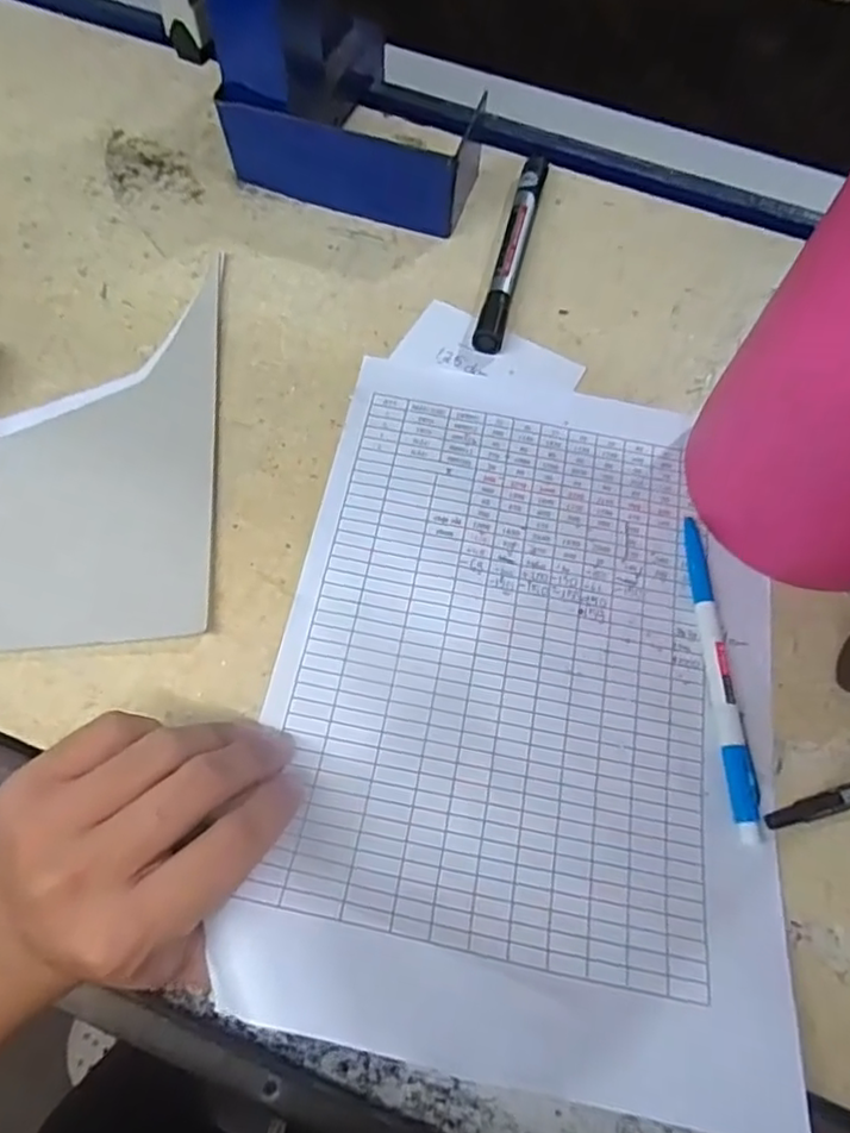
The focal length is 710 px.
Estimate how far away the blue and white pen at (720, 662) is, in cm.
30.2
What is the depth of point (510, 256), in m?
0.388
